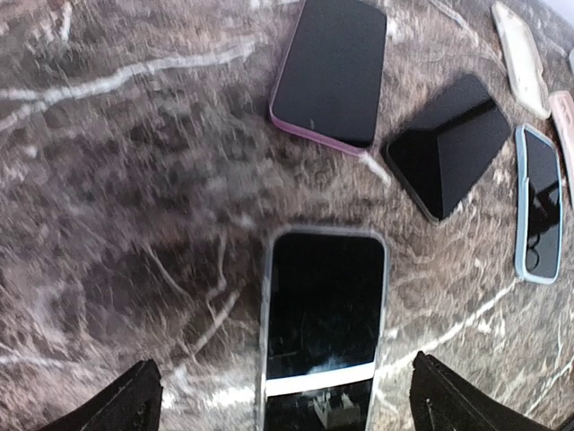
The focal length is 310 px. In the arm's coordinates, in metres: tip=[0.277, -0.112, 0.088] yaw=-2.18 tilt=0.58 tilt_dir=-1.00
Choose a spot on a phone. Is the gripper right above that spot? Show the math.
Phone: pixel (327, 87)
Spot straight below the gripper: (252, 326)
Error right in the picture ≈ 0.048 m
Error up in the picture ≈ 0.147 m
Picture right, in the arm's axes = (cos(yaw), sin(yaw)) = (cos(-2.18), sin(-2.18)) = (-0.572, -0.820)
Picture up, in the arm's axes = (-sin(yaw), cos(yaw)) = (0.820, -0.572)
Move = error right × picture right + error up × picture up = 0.048 × (-0.572, -0.820) + 0.147 × (0.820, -0.572) = (0.093, -0.123) m
Target = tip + move = (0.277, -0.112) + (0.093, -0.123) = (0.370, -0.235) m
Distance to move = √(0.093² + (-0.123)²) = 0.154 m
Lined up (within 0.02 m)? 0.154 ≥ 0.02, so no
